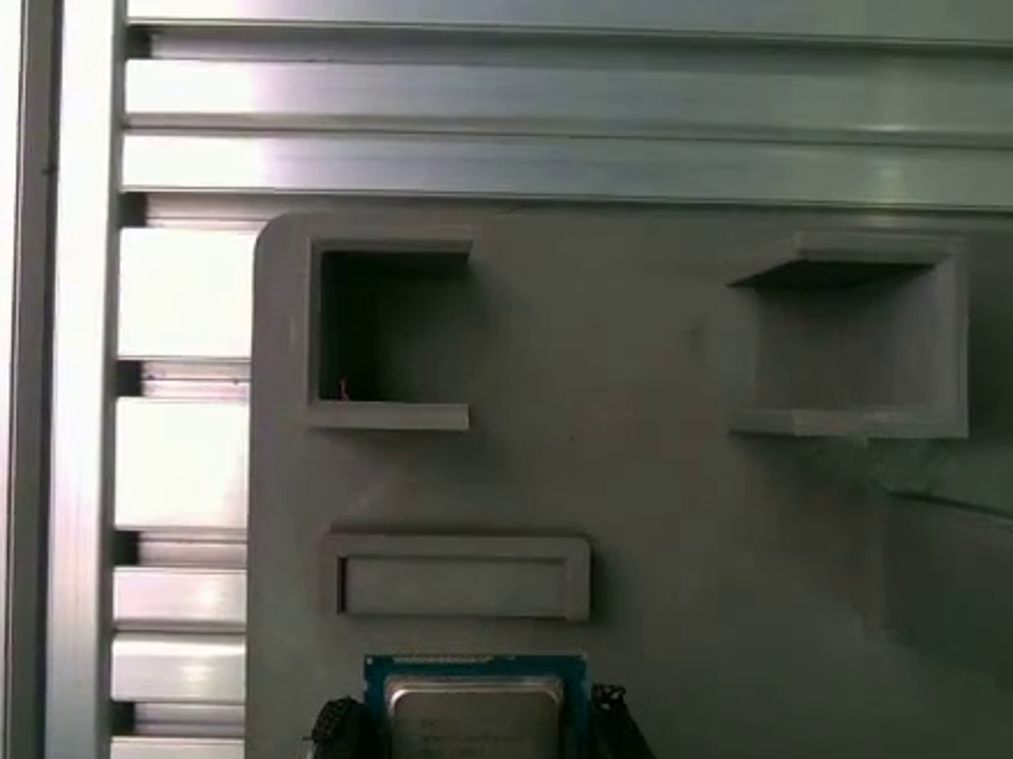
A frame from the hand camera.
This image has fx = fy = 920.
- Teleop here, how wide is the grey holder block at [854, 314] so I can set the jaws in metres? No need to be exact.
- 0.05 m
